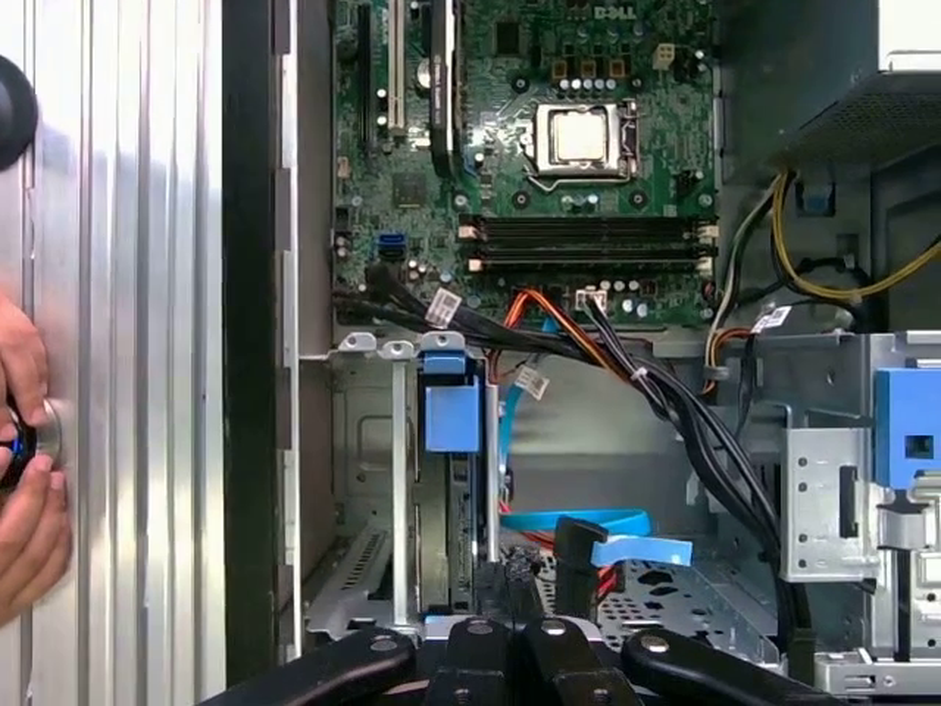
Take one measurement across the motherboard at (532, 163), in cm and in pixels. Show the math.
Real span ~ 24.1 cm
Opposite edges: (337, 163), (713, 163)
Span in pixels = 713 - 337 = 376 px
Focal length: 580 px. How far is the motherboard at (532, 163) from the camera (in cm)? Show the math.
Depth = focal length * real span / span in pixels = 580 * 24.1 / 376 = 37.2 cm
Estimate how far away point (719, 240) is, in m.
0.38
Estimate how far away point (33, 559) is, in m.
0.37
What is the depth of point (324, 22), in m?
0.36
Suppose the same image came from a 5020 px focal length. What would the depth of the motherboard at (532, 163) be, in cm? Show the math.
Depth = focal length * real span / span in pixels = 5020 * 24.1 / 376 = 321.8 cm
